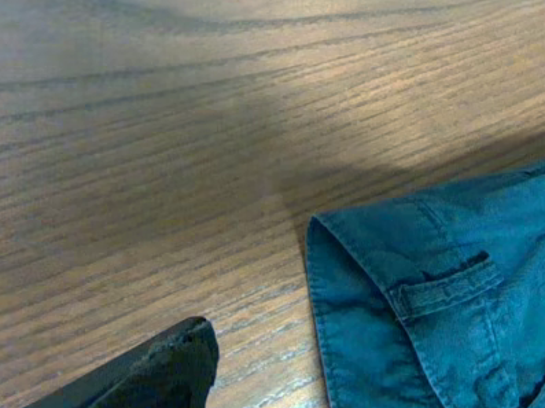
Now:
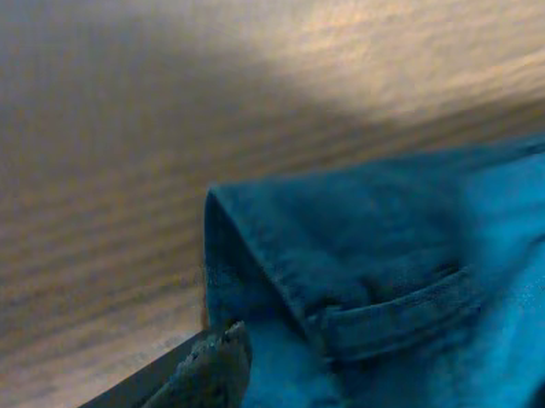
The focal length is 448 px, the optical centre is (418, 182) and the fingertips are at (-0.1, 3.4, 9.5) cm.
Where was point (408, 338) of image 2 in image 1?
[454, 302]
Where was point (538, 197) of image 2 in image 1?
[540, 206]
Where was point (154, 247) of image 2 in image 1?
[272, 261]
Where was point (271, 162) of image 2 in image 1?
[343, 197]
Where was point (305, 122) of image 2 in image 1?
[366, 166]
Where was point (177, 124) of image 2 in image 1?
[279, 175]
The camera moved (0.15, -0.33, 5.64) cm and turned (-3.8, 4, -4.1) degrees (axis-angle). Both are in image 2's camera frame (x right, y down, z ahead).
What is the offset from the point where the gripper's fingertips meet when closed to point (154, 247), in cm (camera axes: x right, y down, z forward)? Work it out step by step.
Same point in image 1: (272, 261)
Lens distortion: small
Without the rotation = (272, 261) rotated by (3.8, -4, 4.1) degrees = (234, 220)
Parallax in x = 234 − 154 = 80 px
Pixels from centre = 234 − 418 = -184 px
Depth = (focal length × move right − pixels from centre × move ahead) ÷ parallax = (448 × 0.15 − (-184) × 5.64) ÷ 80 = (67.2 − (-1037.76)) ÷ 80 = 1104.96 ÷ 80 = 13.8 cm
Right of the camera = (x − centre x) × depth ÷ focal length = (154 − 418) × 13.8 ÷ 448 = -8.1 cm
Down from the camera = (y − centre y) × depth ÷ focal length = (247 − 182) × 13.8 ÷ 448 = 2.0 cm
From the fingertips = (right, down, depth) − fingertips = (-8.1, 2.0, 13.8) − (-0.1, 3.4, 9.5) = (-8.0, -1.4, 4.3) cm
Between the fingers? no
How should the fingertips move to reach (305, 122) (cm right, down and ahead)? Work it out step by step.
Same point in image 1: (366, 166)
Lens distortion: small
Without the rotation = (366, 166) rotated by (3.8, -4, 4.1) degrees = (336, 131)
Parallax in x = 336 − 305 = 31 px
Pixels from centre = 336 − 418 = -82 px
Depth = (focal length × move right − pixels from centre × move ahead) ÷ parallax = (448 × 0.15 − (-82) × 5.64) ÷ 31 = (67.2 − (-462.48)) ÷ 31 = 529.68 ÷ 31 = 17.1 cm
Right of the camera = (x − centre x) × depth ÷ focal length = (305 − 418) × 17.1 ÷ 448 = -4.3 cm
Down from the camera = (y − centre y) × depth ÷ focal length = (122 − 182) × 17.1 ÷ 448 = -2.3 cm
From the fingertips = (right, down, depth) − fingertips = (-4.3, -2.3, 17.1) − (-0.1, 3.4, 9.5) = (-4.2, -5.7, 7.6) cm
Between the fingers? no
